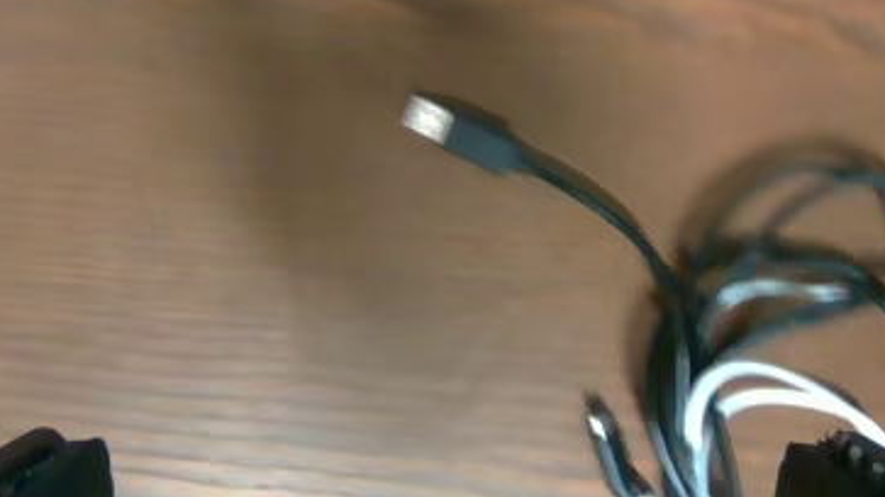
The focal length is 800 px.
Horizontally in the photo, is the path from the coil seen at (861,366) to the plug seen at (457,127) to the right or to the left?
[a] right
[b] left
b
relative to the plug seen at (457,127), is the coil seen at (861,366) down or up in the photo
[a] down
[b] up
a
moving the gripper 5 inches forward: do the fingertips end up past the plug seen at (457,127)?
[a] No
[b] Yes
a
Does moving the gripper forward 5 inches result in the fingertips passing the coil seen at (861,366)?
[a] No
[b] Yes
a
